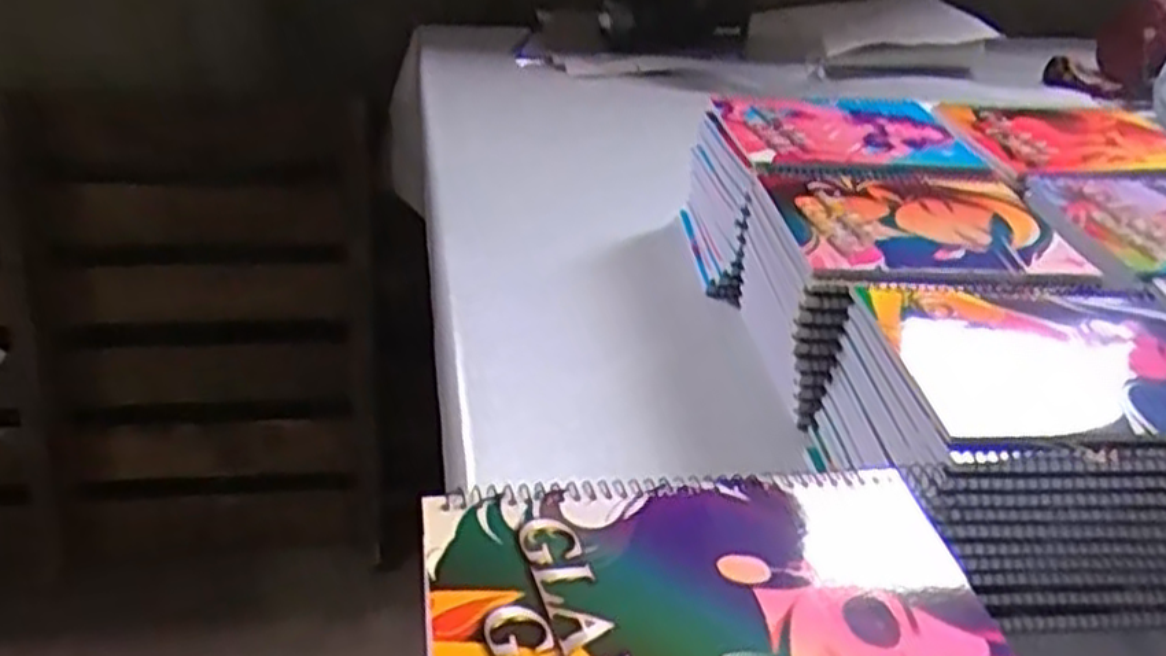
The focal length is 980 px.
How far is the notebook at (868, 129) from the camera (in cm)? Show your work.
Edges: (712, 99), (990, 169)
True span ~ 24.1 cm
Span in the image = sqrt((990 - 712)**2 + (169 - 99)**2) = 287 px
Depth = focal length * true span / span in the image = 980 * 24.1 / 287 = 82.3 cm
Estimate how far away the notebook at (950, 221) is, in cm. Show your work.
Edges: (759, 178), (1101, 276)
True span ~ 25.0 cm
Span in the image = sqrt((1101 - 759)**2 + (276 - 178)**2) = 356 px
Depth = focal length * true span / span in the image = 980 * 25.0 / 356 = 68.8 cm
